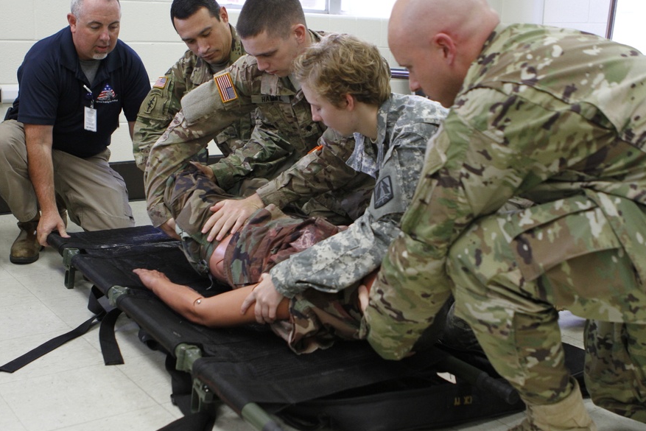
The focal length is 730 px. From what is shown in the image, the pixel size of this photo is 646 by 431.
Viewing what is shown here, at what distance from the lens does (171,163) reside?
2.71 m

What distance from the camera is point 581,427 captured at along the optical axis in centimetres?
153

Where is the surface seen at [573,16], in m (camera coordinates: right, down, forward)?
(1.99, -1.58, 5.77)

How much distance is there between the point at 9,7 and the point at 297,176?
92.3 inches

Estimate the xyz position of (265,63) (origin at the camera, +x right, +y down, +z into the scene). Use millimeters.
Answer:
(-200, -528, 2532)

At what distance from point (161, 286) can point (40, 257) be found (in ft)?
4.25

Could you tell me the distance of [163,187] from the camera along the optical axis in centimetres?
270

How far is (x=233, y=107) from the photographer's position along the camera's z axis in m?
2.70

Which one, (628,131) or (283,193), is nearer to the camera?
(628,131)

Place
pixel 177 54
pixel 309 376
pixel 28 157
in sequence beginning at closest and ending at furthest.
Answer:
pixel 309 376
pixel 28 157
pixel 177 54

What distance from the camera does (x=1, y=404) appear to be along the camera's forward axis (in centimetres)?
190

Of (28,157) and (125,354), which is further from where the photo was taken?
(28,157)

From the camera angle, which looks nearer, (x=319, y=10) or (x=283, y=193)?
(x=283, y=193)

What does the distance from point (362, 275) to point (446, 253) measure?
1.20ft

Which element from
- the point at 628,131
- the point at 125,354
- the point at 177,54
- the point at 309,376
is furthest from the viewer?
the point at 177,54

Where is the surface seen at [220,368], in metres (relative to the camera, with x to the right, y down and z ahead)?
(-0.24, 0.37, 1.75)

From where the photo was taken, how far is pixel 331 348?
197 centimetres

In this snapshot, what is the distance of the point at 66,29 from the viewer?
11.0 feet

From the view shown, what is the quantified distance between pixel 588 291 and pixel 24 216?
266 cm

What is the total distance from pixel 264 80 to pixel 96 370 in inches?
46.1

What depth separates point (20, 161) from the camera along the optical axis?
331 centimetres

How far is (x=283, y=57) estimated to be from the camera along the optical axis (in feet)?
8.30

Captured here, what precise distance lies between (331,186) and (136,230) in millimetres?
1071
